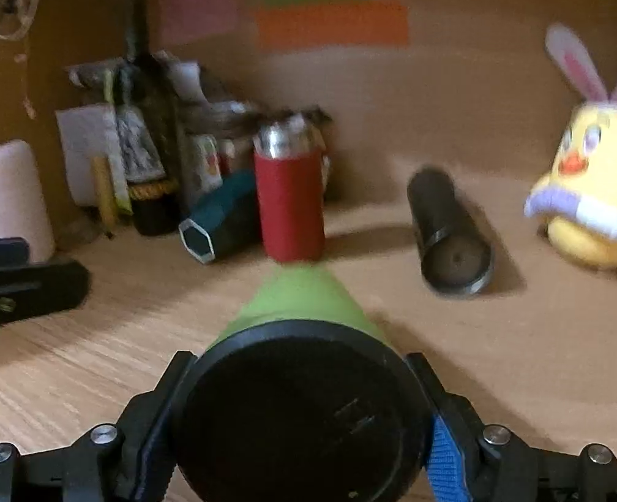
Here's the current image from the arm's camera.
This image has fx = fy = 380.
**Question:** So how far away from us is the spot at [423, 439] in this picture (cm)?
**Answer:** Around 8.1 cm.

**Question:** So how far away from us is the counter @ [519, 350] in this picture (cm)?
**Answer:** It's 24.1 cm away.

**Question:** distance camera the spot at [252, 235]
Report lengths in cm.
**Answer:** The depth is 40.3 cm.

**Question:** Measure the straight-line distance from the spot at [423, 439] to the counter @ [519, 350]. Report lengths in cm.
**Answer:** That's roughly 20.6 cm.

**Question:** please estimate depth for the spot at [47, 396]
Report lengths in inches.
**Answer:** 8.1 in, roughly.

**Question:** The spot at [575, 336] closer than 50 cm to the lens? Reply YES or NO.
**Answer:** YES

